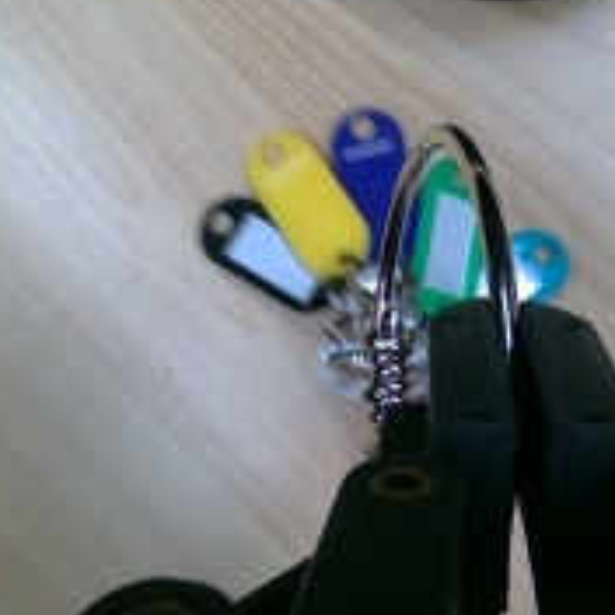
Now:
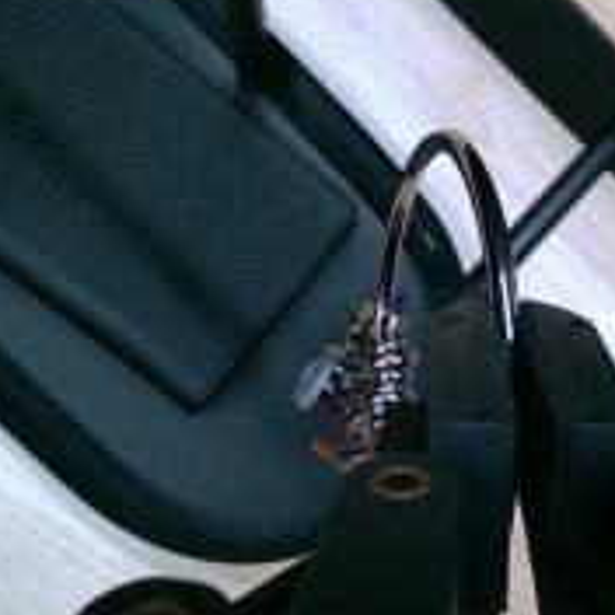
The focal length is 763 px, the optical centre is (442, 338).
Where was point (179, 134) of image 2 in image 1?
out of view
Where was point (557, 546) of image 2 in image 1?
on the gripper
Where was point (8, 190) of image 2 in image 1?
out of view
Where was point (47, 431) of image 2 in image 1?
out of view
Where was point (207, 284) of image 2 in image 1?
out of view
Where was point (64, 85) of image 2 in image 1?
out of view
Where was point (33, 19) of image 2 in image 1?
out of view
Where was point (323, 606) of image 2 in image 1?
on the gripper
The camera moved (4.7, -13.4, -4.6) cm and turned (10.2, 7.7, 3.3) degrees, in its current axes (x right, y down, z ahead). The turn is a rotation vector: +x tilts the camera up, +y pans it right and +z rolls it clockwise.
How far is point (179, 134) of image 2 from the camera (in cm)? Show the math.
In image 1: out of view, so can't triangulate
Depth by eye: about 26.3 cm
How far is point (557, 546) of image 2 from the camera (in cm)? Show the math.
In image 1: it moves with the camera, so can't triangulate
Depth by eye: about 8.2 cm
